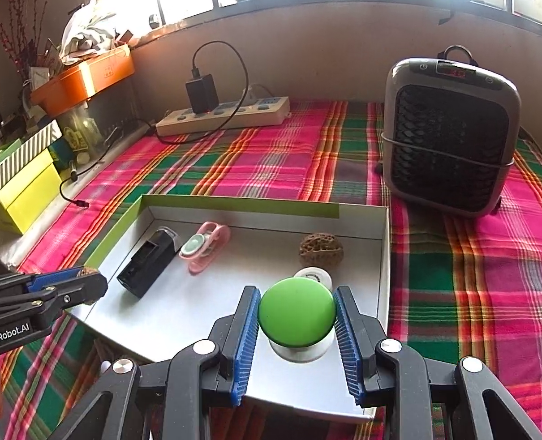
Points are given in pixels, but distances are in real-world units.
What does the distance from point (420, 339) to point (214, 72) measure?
0.567 m

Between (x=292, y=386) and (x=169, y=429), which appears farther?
(x=292, y=386)

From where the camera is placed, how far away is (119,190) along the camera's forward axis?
36.5 centimetres

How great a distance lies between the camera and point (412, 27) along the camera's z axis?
0.332 meters

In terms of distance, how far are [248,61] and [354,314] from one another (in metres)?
0.518

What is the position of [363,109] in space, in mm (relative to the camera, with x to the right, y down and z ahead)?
(155, -190, 427)

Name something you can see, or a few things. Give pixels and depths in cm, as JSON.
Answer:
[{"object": "woven plaid cloth", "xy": [497, 292], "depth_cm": 15.1}]

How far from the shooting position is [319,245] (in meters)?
0.186

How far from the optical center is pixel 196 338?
0.178m

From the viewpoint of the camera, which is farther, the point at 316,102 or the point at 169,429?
the point at 316,102

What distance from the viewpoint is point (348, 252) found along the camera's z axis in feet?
0.683

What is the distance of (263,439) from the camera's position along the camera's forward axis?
121 mm

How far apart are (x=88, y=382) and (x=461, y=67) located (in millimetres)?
378

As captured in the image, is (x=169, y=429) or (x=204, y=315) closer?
(x=169, y=429)

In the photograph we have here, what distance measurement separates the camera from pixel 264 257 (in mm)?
221

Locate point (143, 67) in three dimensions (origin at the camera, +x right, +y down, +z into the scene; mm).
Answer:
(-305, -355, 525)

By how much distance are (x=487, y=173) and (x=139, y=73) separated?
2.246 ft

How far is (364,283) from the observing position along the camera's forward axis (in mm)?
185
